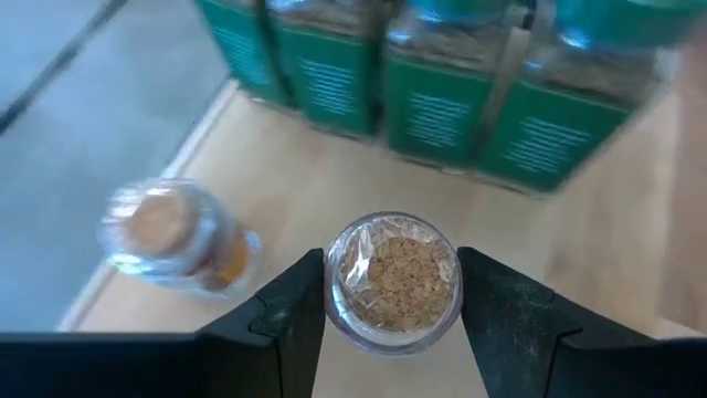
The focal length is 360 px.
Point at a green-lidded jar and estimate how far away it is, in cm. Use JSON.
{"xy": [590, 77], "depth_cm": 10.6}
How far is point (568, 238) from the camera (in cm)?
21.0
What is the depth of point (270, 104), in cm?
20.1
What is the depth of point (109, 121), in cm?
122.5
